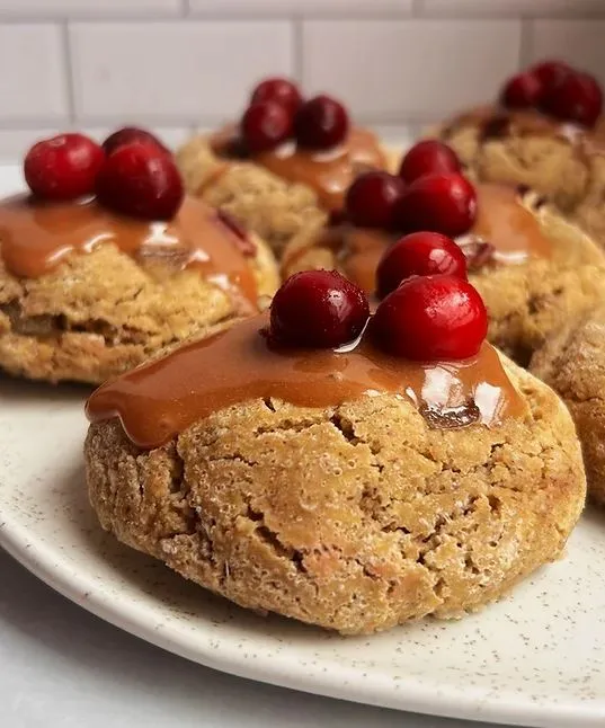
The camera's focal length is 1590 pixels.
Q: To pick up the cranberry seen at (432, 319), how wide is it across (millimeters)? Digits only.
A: 16
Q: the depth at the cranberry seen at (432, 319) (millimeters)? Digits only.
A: 217
